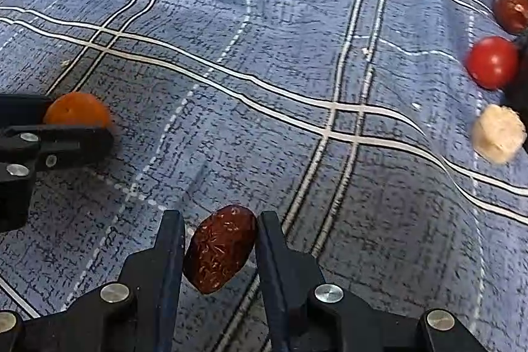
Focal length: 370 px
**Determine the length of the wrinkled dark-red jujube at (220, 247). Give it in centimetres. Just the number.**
3.1

